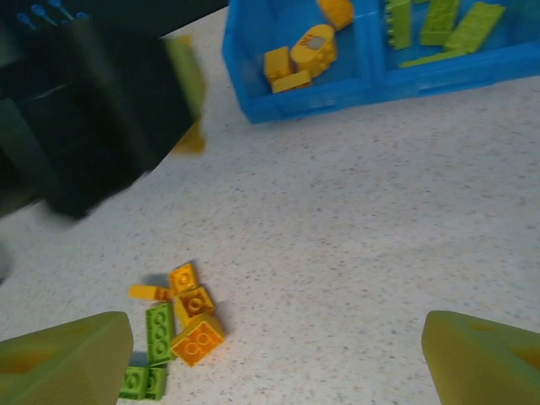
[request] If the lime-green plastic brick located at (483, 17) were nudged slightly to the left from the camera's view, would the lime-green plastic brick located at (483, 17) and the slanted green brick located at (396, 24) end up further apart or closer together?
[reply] Closer together
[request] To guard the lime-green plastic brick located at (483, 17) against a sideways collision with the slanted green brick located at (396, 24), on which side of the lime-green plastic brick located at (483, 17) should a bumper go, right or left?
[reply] Left
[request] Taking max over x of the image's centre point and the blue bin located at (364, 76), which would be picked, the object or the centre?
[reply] The object
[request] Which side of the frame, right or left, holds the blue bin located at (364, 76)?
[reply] Right
